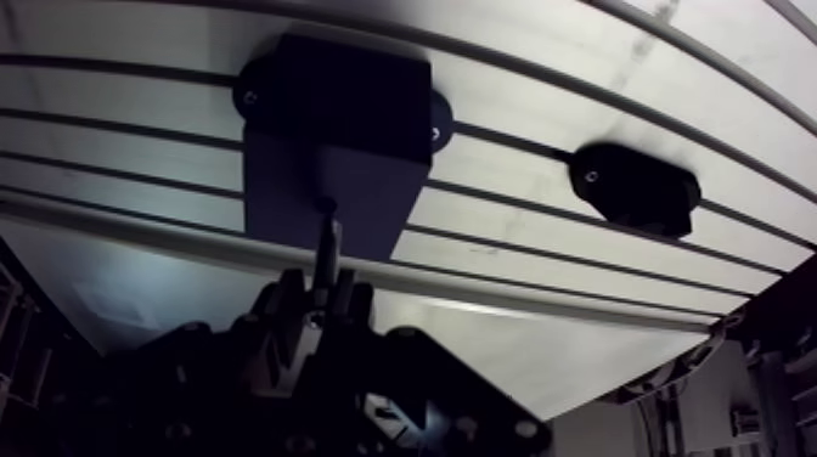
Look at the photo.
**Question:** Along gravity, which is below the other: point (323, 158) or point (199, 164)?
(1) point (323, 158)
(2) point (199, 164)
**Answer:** (2) point (199, 164)

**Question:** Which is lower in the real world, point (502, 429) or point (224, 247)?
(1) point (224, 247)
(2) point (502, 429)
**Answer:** (1) point (224, 247)

